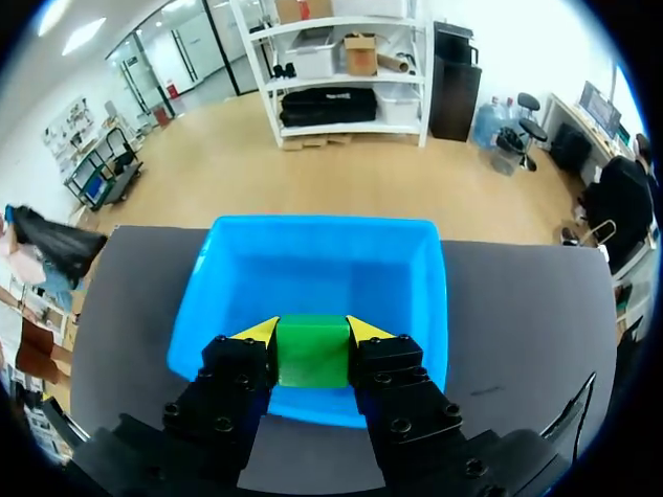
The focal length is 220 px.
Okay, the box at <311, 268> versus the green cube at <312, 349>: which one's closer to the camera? green cube
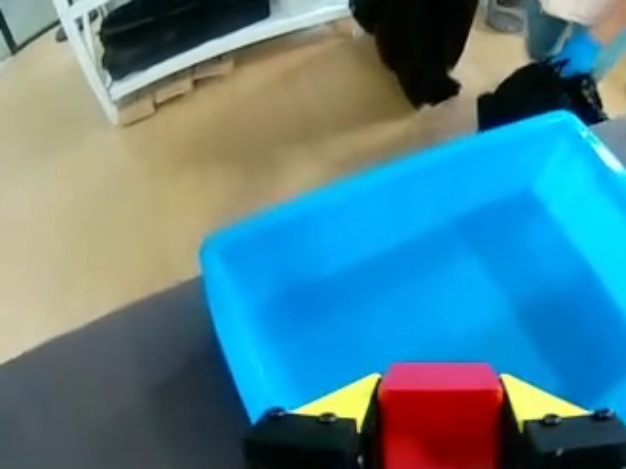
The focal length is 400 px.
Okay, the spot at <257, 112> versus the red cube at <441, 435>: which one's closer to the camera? red cube at <441, 435>
